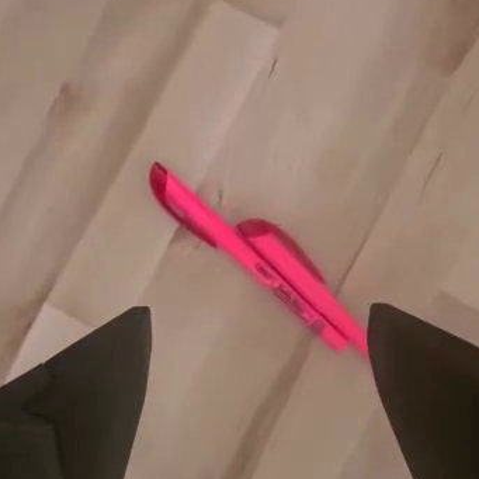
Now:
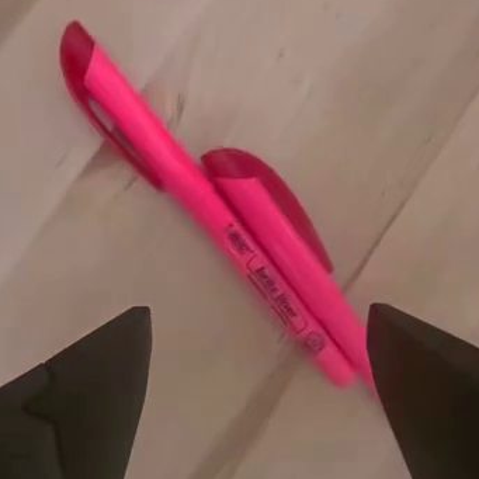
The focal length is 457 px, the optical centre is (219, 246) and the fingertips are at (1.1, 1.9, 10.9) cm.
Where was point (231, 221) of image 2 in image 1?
[258, 260]
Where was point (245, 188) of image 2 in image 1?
[264, 240]
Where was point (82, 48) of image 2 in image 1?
[161, 176]
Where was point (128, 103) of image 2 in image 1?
[190, 202]
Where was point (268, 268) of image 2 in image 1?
[284, 285]
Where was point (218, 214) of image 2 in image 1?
[250, 257]
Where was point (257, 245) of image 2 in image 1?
[276, 272]
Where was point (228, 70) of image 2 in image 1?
[246, 169]
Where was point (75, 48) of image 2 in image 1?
[157, 177]
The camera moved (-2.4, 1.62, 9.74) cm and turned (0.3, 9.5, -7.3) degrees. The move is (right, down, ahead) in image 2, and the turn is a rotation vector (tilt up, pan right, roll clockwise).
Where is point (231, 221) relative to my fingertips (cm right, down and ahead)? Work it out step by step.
Match in image 1: (258, 260)
Lens distortion: small
With the camera's turn undone = (258, 260) rotated by (-0.3, -9.5, 7.3) degrees = (180, 262)
Disparity in x = 180 - 231 = -51 px
Pixels from centre = 180 - 219 = -39 px
Depth = (focal length · move right - pixels from centre · move ahead) / disparity = (457 · (-2.4) - (-39) · 9.74) / (-51) = (-1096.8 - (-379.86)) / (-51) = -716.94 / (-51) = 14.1 cm
Right of the camera = (x - centre x) · depth / focal length = (231 - 219) · 14.1 / 457 = 0.4 cm
Down from the camera = (y - centre y) · depth / focal length = (221 - 246) · 14.1 / 457 = -0.8 cm
From the fingertips = (right, down, depth) - fingertips = (0.4, -0.8, 14.1) - (1.1, 1.9, 10.9) = (-0.7, -2.7, 3.2) cm
If I closed now, would that point be between the fingertips? no
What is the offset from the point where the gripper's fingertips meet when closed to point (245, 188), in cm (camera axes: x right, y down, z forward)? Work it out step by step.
Match in image 1: (264, 240)
Lens distortion: small
With the camera's turn undone = (264, 240) rotated by (-0.3, -9.5, 7.3) degrees = (188, 243)
Disparity in x = 188 - 245 = -57 px
Pixels from centre = 188 - 219 = -31 px
Depth = (focal length · move right - pixels from centre · move ahead) / disparity = (457 · (-2.4) - (-31) · 9.74) / (-57) = (-1096.8 - (-301.94)) / (-57) = -794.86 / (-57) = 13.9 cm
Right of the camera = (x - centre x) · depth / focal length = (245 - 219) · 13.9 / 457 = 0.8 cm
Down from the camera = (y - centre y) · depth / focal length = (188 - 246) · 13.9 / 457 = -1.8 cm
From the fingertips = (right, down, depth) - fingertips = (0.8, -1.8, 13.9) - (1.1, 1.9, 10.9) = (-0.3, -3.7, 3.0) cm
If I closed now, would that point be between the fingertips? no
